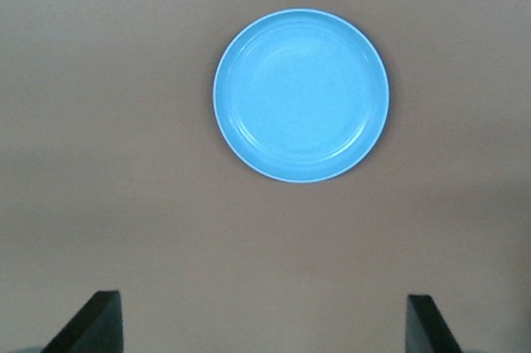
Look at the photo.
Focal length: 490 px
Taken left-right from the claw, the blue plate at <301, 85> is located 16 millimeters right.
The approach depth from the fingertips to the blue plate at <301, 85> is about 413 millimeters.
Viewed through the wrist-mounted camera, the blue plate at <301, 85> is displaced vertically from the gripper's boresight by 65 millimeters up.
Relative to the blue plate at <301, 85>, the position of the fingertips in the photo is lower.
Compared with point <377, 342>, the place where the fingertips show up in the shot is higher.
